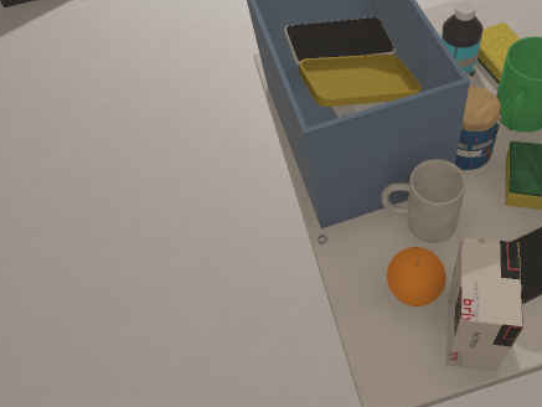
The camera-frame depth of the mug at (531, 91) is 0.759 m.
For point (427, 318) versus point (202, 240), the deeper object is point (202, 240).
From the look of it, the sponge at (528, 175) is 0.750 m from the camera.
